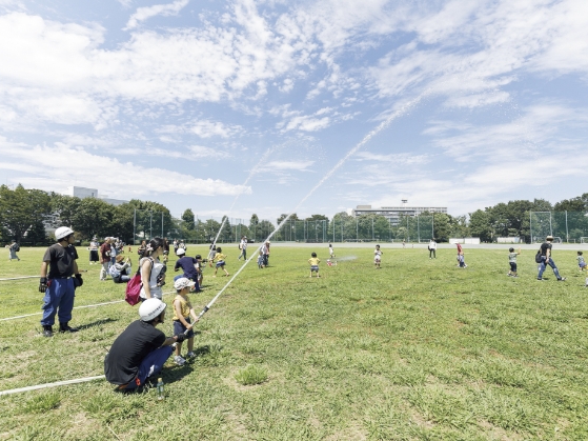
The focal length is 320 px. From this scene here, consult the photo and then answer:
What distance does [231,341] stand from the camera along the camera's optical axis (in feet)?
26.2

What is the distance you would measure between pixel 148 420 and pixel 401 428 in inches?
142

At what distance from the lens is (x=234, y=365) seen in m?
6.54

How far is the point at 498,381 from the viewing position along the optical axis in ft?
18.0

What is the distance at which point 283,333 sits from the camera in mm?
8554

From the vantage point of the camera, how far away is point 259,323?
9.57m

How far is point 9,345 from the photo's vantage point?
800 centimetres

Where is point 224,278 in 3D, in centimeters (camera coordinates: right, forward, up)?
(-433, 2007, -368)

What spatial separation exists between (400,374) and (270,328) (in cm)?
400

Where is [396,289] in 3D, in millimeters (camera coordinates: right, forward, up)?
(4755, 14443, -3248)

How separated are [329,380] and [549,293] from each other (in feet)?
40.3

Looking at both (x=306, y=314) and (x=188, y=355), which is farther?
(x=306, y=314)

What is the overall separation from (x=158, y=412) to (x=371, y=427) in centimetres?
318

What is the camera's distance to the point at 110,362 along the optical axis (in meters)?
5.48

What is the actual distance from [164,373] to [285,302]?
21.3 ft

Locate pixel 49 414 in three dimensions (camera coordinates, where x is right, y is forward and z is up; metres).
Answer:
(-3.68, 4.95, -2.94)

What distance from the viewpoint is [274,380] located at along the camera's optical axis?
5829 mm

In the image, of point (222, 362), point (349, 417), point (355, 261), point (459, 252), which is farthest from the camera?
point (355, 261)

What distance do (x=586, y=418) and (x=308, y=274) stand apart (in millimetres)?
17223

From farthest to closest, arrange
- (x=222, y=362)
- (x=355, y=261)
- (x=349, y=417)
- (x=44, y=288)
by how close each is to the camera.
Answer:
(x=355, y=261)
(x=44, y=288)
(x=222, y=362)
(x=349, y=417)

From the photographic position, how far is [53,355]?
24.2ft

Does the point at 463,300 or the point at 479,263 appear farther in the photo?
the point at 479,263

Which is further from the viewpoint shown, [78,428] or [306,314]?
[306,314]
